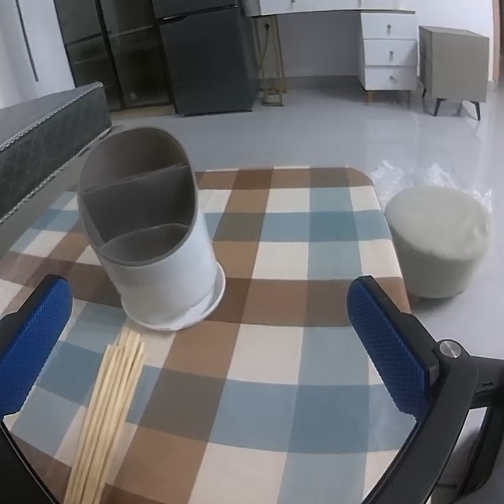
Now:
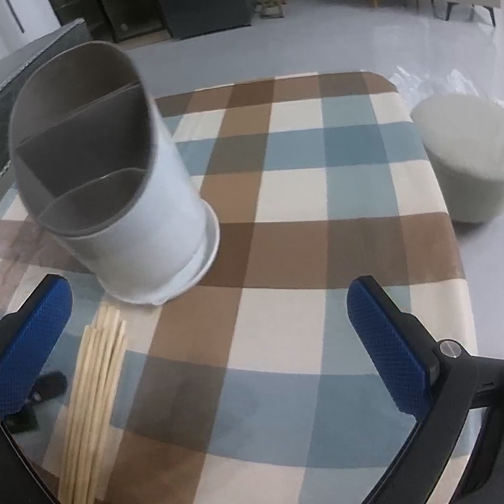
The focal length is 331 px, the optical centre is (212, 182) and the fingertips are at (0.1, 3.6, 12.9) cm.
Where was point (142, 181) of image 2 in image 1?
[185, 234]
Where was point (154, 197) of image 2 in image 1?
[189, 246]
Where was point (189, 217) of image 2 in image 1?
[208, 266]
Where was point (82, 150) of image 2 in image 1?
[134, 206]
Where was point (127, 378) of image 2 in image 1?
[143, 386]
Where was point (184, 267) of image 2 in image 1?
[197, 304]
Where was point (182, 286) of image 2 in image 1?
[193, 318]
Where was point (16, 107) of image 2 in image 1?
[82, 162]
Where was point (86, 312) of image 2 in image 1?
[108, 334]
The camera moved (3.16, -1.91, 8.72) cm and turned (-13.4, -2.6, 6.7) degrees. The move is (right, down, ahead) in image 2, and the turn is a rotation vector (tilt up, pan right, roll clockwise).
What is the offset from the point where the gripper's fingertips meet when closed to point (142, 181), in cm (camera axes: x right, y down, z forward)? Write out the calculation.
Match in image 1: (185, 234)
Lens distortion: small
Corrected for the turn = (185, 234) rotated by (13.4, 2.6, -6.7) degrees = (202, 158)
Parallax in x = 202 - 142 = 60 px
Pixels from centre = 202 - 212 = -10 px
Depth = (focal length * move right - pixels from centre * move ahead) / parallax = (331 * 3.16 - (-10) * 8.72) / 60 = (1045.96 - (-87.2)) / 60 = 1133.16 / 60 = 18.9 cm
Right of the camera = (x - centre x) * depth / focal length = (142 - 212) * 18.9 / 331 = -4.0 cm
Down from the camera = (y - centre y) * depth / focal length = (181 - 182) * 18.9 / 331 = -0.1 cm
Offset = (right, down, depth) - fingertips = (-4.0, -0.1, 18.9) - (0.1, 3.6, 12.9) = (-4.1, -3.7, 6.0) cm
Is that point where the fingertips would close? no
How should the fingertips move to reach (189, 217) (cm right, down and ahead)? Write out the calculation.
Match in image 1: (208, 266)
Lens distortion: small
Corrected for the turn = (208, 266) rotated by (13.4, 2.6, -6.7) degrees = (228, 186)
Parallax in x = 228 - 189 = 39 px
Pixels from centre = 228 - 212 = 16 px
Depth = (focal length * move right - pixels from centre * move ahead) / parallax = (331 * 3.16 - 16 * 8.72) / 39 = (1045.96 - 139.52) / 39 = 906.44 / 39 = 23.2 cm
Right of the camera = (x - centre x) * depth / focal length = (189 - 212) * 23.2 / 331 = -1.6 cm
Down from the camera = (y - centre y) * depth / focal length = (217 - 182) * 23.2 / 331 = 2.5 cm
Offset = (right, down, depth) - fingertips = (-1.6, 2.5, 23.2) - (0.1, 3.6, 12.9) = (-1.7, -1.1, 10.3) cm
Is that point where the fingertips would close? no
